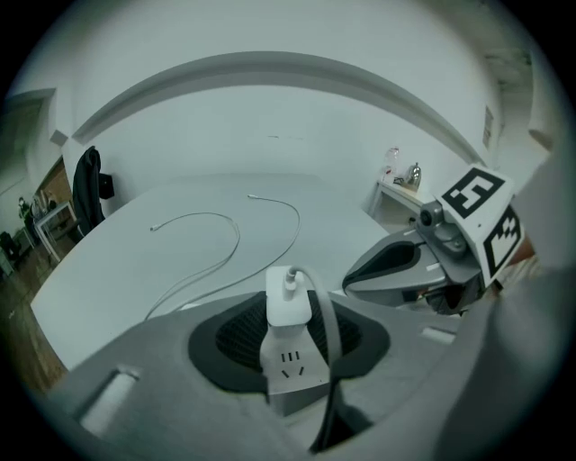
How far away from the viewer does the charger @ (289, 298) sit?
Close to 9.3 cm.
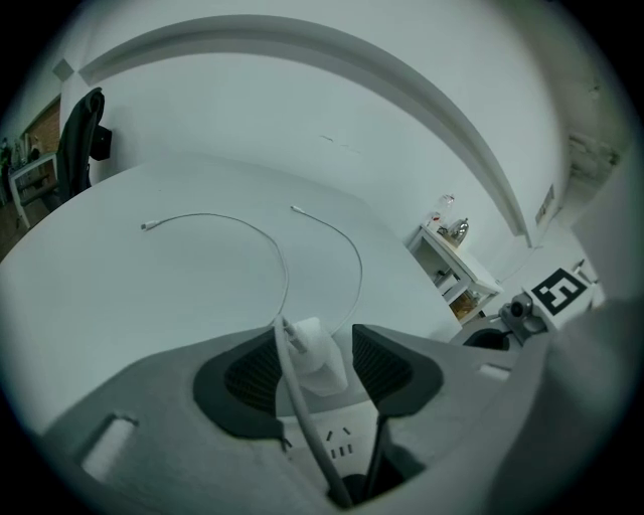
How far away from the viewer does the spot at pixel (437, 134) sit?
Close to 66.2 cm.
